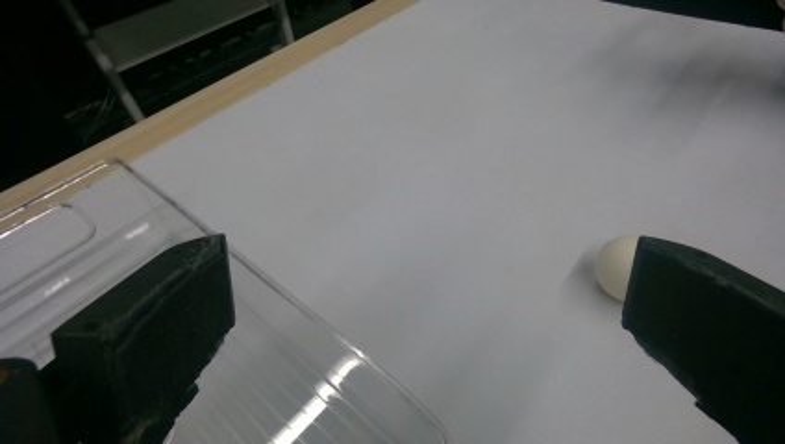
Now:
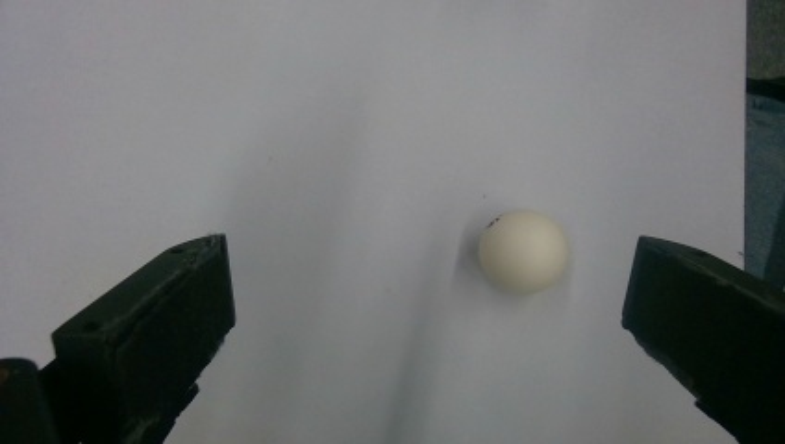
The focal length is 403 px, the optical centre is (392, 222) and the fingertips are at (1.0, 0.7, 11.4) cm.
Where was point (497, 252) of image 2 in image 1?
[609, 267]
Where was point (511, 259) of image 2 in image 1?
[620, 270]
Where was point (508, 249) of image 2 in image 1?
[618, 262]
